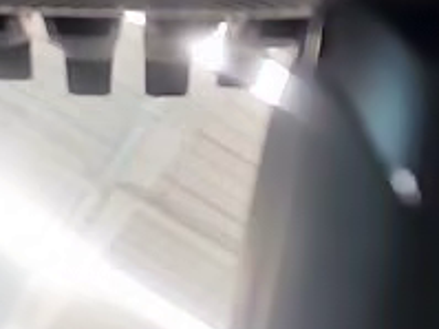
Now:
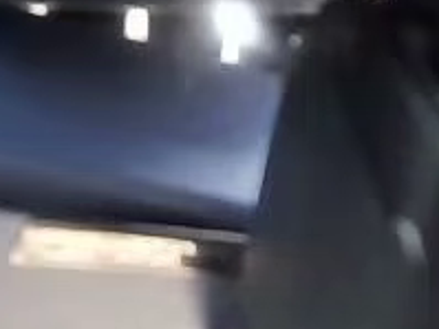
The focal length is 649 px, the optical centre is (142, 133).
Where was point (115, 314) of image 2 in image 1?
out of view
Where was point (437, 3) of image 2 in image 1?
on the gripper
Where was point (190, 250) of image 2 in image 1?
out of view
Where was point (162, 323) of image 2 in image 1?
out of view
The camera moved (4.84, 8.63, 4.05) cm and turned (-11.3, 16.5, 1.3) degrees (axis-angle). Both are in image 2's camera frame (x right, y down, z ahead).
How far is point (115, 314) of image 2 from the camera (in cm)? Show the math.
In image 1: out of view, so can't triangulate
Depth by eye ≈ 8.3 cm
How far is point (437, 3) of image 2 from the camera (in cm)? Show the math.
In image 1: it moves with the camera, so can't triangulate
Depth by eye ≈ 5.2 cm
